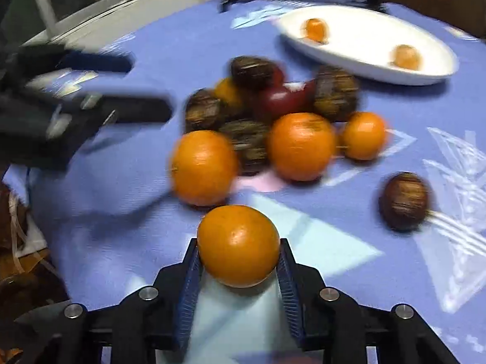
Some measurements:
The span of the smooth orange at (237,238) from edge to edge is 3 cm.
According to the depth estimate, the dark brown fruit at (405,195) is 13 cm from the camera.
